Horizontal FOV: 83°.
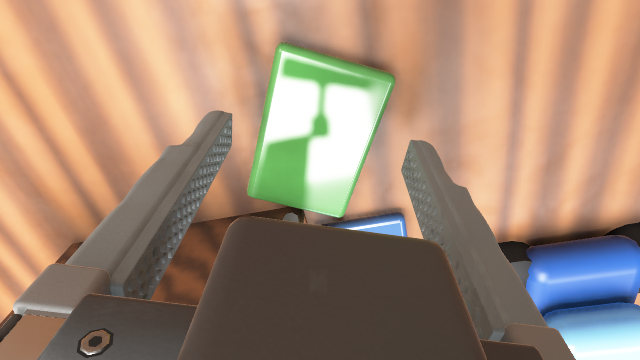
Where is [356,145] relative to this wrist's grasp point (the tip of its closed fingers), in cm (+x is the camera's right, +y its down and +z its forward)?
(1.9, -0.1, 2.3)

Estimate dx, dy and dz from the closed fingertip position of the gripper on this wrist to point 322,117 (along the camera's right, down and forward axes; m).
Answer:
(0.001, -0.014, 0.015)

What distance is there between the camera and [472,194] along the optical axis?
0.22 meters

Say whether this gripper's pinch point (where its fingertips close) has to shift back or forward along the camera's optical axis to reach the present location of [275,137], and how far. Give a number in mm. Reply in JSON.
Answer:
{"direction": "forward", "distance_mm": 21}

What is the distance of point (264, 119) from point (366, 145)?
55 millimetres

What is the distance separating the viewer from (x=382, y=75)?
0.564 feet

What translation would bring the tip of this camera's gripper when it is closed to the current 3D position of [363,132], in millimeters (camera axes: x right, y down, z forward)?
(22, -7, 19)

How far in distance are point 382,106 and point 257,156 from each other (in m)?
0.07

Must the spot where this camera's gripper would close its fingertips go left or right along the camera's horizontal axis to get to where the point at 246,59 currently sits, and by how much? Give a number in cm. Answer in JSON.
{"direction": "left", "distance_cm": 3.6}

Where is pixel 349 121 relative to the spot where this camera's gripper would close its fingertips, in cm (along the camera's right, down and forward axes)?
(1.5, -1.2, 1.6)

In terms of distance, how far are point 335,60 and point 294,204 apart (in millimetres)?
85

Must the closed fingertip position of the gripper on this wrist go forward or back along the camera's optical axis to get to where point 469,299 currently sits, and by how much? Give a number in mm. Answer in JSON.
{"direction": "back", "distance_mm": 75}

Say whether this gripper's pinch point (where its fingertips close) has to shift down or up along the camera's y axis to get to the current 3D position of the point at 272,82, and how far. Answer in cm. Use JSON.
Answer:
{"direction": "up", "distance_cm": 3.0}

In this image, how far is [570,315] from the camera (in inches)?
8.42

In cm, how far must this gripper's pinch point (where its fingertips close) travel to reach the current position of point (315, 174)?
3.6

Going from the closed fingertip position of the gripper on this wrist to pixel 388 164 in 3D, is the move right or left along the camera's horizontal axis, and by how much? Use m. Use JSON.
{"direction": "right", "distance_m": 0.039}

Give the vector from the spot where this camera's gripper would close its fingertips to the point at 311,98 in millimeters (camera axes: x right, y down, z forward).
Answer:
(-4, -23, 10)

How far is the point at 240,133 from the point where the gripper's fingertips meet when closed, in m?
0.05

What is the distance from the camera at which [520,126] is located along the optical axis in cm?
19.2

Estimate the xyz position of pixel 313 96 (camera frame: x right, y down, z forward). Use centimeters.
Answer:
(-0.3, -4.1, 17.7)
